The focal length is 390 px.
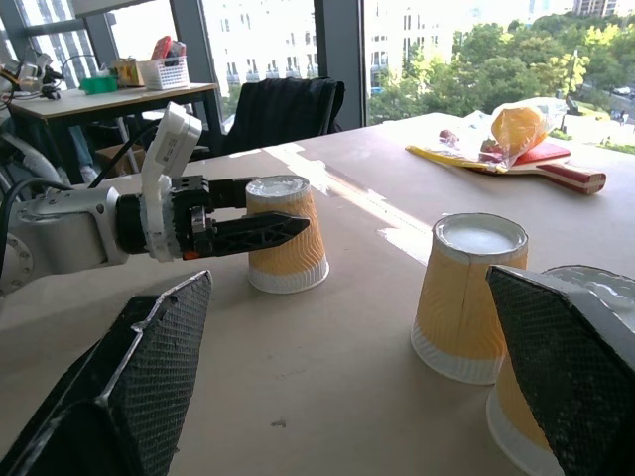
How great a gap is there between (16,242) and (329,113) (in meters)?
0.911

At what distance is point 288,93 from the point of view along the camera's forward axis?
3.731 ft

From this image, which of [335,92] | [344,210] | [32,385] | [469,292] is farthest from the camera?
[335,92]

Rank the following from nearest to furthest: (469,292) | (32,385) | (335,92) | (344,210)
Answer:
(469,292), (32,385), (344,210), (335,92)

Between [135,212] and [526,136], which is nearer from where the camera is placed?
[135,212]

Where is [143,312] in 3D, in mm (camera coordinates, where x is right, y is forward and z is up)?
(-31, 73, -13)

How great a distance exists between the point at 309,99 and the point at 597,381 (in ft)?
3.592

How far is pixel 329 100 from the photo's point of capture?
106.4cm

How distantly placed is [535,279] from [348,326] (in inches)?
8.63

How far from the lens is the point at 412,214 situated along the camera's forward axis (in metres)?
0.447

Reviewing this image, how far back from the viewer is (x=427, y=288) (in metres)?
0.252

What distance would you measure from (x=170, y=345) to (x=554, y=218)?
1.441ft

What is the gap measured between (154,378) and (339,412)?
18.3 centimetres

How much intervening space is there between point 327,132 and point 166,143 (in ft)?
2.889

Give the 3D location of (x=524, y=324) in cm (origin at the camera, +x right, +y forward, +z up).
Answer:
(4.7, 8.6, -1.9)

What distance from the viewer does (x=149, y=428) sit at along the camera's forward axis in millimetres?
67

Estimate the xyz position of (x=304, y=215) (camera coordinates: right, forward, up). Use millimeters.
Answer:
(-5, 319, 19)

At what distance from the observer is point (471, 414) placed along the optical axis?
222 mm

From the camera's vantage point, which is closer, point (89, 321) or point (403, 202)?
point (89, 321)

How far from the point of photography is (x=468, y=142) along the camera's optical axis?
1.955 ft

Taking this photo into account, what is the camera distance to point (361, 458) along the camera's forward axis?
0.203 m

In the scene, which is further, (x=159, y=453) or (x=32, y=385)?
(x=32, y=385)

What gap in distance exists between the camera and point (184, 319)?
86 millimetres
